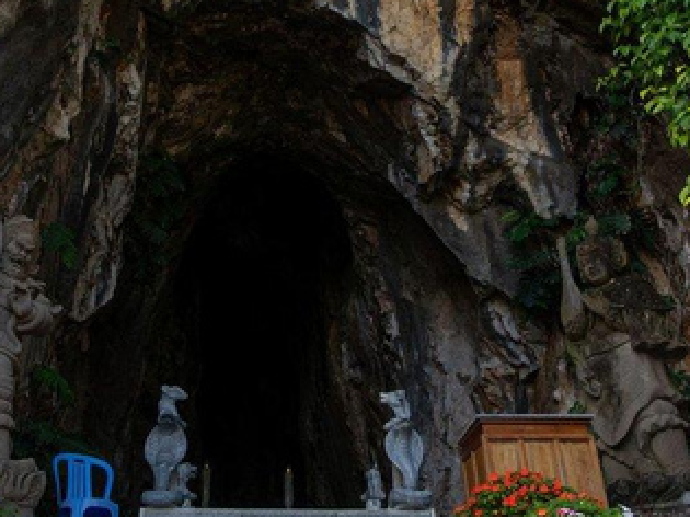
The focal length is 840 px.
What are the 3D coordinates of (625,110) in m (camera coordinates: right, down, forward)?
(3.41, -1.84, 10.36)

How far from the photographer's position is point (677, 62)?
5486 mm

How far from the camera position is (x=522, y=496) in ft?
15.8

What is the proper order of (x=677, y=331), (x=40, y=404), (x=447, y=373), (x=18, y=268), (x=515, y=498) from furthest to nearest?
(x=447, y=373) → (x=677, y=331) → (x=40, y=404) → (x=18, y=268) → (x=515, y=498)

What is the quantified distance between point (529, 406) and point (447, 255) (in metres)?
2.32

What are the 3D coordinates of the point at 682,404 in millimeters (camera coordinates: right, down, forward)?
(3512, 1493, 9165)

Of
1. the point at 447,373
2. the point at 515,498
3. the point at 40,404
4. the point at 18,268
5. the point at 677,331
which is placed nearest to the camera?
the point at 515,498

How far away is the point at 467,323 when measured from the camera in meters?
11.9

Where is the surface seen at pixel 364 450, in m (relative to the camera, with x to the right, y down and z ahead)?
(0.28, 3.02, 13.78)

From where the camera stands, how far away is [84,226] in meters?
9.03

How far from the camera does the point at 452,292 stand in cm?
1215

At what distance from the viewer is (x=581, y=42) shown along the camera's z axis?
36.2ft

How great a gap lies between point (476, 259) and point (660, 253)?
224cm

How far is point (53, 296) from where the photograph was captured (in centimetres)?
839

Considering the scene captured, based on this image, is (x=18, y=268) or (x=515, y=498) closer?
(x=515, y=498)

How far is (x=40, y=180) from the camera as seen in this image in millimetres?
7541

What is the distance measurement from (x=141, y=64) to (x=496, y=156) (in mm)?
4671

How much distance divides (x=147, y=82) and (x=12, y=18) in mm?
4371

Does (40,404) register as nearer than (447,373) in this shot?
Yes

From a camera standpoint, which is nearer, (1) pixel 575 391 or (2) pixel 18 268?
(2) pixel 18 268

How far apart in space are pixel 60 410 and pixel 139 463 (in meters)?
4.40

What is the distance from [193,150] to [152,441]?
5.22 metres

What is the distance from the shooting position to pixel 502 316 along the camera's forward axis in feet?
36.5
